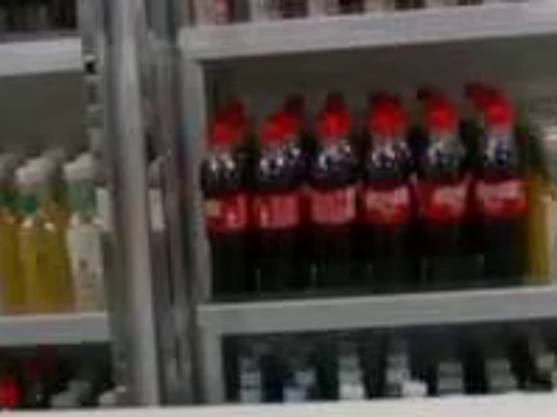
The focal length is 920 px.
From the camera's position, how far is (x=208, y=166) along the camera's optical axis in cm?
119.1

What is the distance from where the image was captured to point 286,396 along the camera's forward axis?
1.28m

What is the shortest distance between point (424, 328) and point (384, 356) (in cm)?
8.2

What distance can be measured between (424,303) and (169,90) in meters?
0.43

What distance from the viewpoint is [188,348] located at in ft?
3.94

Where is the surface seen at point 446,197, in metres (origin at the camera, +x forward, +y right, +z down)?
(1.172, 0.213, -0.013)

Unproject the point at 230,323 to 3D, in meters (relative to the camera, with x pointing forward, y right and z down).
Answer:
(1.195, -0.063, 0.151)

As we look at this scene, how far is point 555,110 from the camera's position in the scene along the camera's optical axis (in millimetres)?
1407

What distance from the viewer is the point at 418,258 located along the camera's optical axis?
3.952ft

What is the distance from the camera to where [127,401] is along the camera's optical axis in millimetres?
1126

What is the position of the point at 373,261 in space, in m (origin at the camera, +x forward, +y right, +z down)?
(1.206, 0.124, 0.071)

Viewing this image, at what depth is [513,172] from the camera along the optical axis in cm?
116.6

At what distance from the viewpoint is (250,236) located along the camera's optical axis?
3.969 feet

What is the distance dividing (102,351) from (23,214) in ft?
0.96

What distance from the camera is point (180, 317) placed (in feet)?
3.89

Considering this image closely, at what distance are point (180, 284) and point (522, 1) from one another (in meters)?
0.55

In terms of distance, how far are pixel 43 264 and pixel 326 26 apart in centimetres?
49.0
